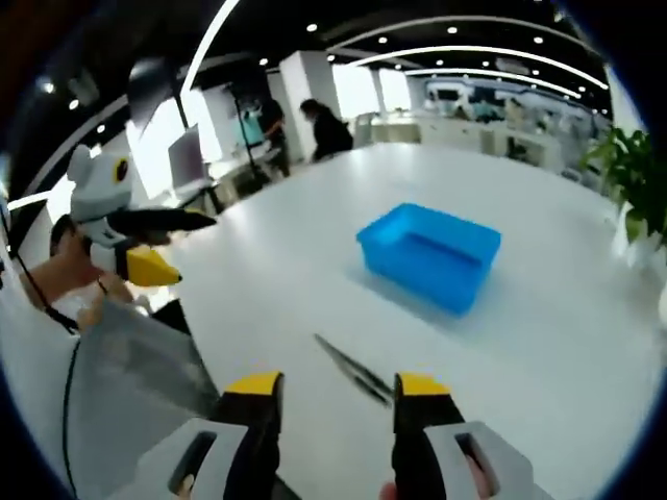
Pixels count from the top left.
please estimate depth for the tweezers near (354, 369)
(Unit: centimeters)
Looks like 21 centimeters.
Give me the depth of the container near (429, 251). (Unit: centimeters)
31 centimeters.
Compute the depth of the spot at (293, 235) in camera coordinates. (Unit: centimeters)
Estimated at 44 centimeters.
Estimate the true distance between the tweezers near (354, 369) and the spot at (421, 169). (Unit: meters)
0.63 meters or so.
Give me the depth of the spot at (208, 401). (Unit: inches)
The spot at (208, 401) sits about 8 inches away.
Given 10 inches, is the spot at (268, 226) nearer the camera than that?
No
